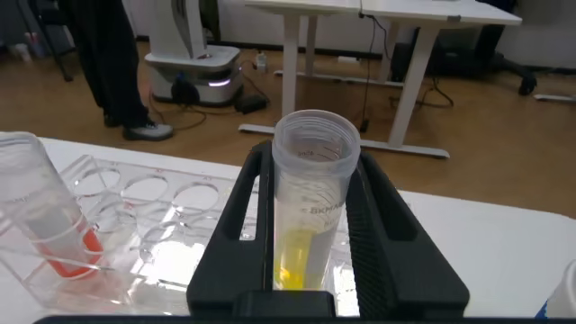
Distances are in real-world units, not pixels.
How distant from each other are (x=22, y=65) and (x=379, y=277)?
3.498m

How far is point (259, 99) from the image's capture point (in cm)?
196.0

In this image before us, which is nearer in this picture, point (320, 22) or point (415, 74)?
point (415, 74)

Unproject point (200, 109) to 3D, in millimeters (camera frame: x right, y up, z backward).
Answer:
(-569, 371, -1945)

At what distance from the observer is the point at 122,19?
1.342 metres

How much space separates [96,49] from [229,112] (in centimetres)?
78.8

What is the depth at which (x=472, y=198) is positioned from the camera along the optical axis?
1328mm

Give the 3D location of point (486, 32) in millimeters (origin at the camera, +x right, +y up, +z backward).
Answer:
(1646, 1083, -2367)

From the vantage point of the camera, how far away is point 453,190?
137.1 centimetres

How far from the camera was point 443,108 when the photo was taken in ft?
6.739

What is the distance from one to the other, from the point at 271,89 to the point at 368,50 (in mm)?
1310

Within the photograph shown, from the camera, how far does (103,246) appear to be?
0.206 m

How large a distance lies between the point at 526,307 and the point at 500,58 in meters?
2.872

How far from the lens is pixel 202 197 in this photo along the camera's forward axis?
0.280m

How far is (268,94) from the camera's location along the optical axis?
84.96 inches

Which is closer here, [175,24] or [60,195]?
[60,195]

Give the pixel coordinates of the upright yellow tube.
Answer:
(310,199)

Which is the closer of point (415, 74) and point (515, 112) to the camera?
point (415, 74)
